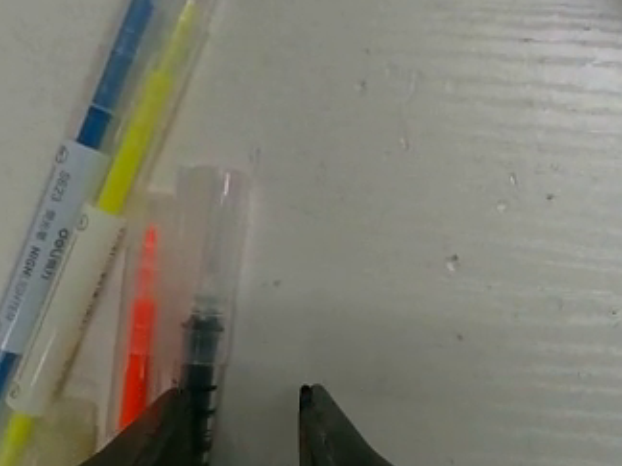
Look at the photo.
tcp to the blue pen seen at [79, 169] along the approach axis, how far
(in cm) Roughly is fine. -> That'd be 4 cm.
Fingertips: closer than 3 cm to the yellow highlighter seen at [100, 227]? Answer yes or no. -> No
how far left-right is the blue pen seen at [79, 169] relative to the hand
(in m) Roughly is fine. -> 0.03 m left.
